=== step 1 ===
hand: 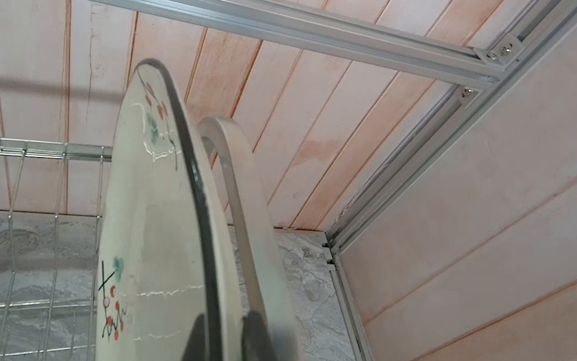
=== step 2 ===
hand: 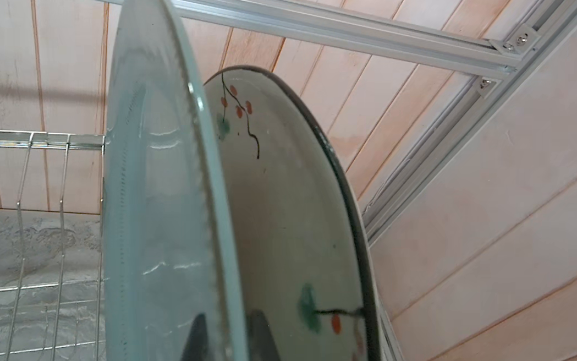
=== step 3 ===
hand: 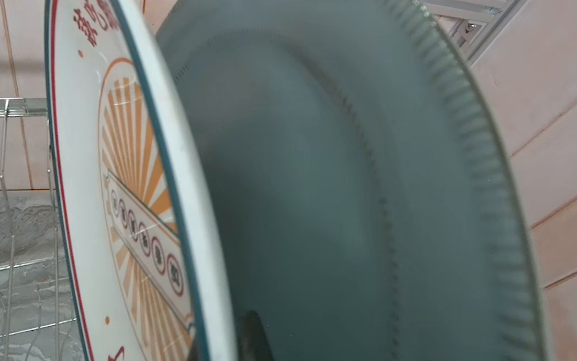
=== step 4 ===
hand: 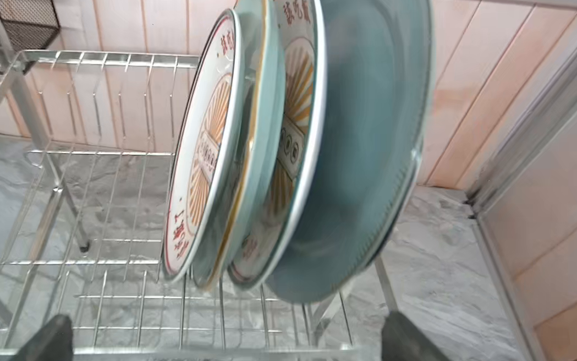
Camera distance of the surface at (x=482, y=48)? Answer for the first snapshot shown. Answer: Approx. 470mm.
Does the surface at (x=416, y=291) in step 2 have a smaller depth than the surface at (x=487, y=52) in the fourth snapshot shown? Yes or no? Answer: No.
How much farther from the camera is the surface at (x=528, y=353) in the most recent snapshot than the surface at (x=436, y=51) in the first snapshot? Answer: 190mm.
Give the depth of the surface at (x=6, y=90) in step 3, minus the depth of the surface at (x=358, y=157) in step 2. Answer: -238mm.
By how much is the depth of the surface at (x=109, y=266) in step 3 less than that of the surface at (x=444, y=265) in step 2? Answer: 434mm.
